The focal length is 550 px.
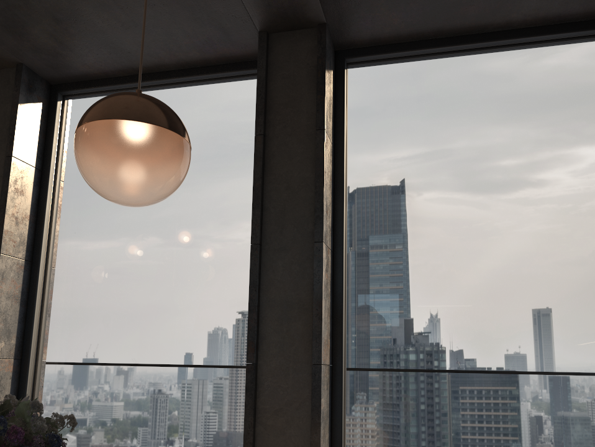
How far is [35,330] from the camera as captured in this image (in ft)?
10.9

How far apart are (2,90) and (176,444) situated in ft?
7.97

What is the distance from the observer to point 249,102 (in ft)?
11.1

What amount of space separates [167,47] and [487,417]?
8.80ft

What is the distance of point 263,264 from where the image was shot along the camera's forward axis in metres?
2.81

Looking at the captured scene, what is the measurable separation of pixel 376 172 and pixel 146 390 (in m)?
1.79

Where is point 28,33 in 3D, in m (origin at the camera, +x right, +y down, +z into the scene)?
(-1.51, -1.06, 3.20)

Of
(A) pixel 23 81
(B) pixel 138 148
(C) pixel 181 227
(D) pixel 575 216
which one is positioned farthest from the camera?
(A) pixel 23 81

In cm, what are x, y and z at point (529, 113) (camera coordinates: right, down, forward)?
(122, -58, 294)

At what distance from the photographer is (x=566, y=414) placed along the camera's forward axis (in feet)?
8.27

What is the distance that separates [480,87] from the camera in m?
3.04

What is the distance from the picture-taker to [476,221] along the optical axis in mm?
2862

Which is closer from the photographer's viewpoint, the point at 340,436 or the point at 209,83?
the point at 340,436

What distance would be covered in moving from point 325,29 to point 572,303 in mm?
1894

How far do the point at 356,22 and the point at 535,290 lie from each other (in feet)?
5.51

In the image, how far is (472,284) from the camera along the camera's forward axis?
9.13ft

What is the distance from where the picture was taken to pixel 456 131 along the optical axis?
3013 mm

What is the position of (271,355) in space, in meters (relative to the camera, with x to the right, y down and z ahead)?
(-0.13, 0.65, 2.67)

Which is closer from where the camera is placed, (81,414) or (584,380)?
(584,380)

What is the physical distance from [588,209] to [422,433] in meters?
1.39

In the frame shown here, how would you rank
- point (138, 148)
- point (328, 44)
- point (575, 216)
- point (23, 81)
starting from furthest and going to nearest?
point (23, 81), point (328, 44), point (575, 216), point (138, 148)

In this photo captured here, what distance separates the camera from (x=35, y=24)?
312cm

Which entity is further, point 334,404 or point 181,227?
point 181,227
